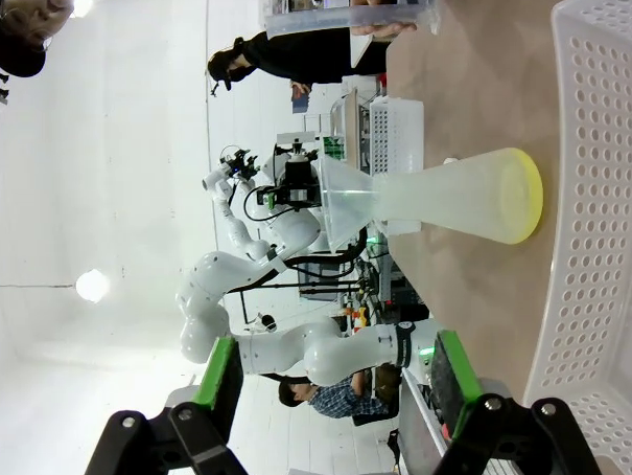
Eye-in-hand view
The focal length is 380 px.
Operator: Ranking pixel (579, 36) and pixel (62, 245) by distance from the camera, which comes out farther?
Robot: Pixel (62, 245).
Operator: the depth at pixel (411, 430)? Roughly is fine.
Robot: 1.1 m.
Operator: Please verify whether the lens is less than 3 m from pixel (112, 74).
Robot: No.
Operator: Give the depth of pixel (578, 166) relative to the camera. Roughly is fine.
Robot: 0.2 m.
Operator: Which of pixel (88, 103) or pixel (149, 277) is the shorter distance from the camera?
Robot: Pixel (88, 103).
